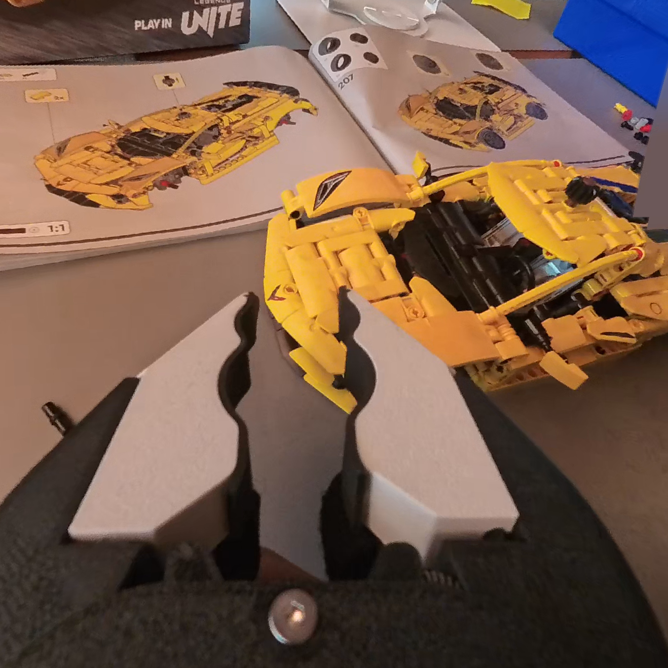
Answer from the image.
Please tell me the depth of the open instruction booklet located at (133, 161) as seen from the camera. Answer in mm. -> 249 millimeters
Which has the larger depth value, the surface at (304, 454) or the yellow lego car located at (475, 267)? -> the yellow lego car located at (475, 267)
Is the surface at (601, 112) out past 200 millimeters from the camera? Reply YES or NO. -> YES
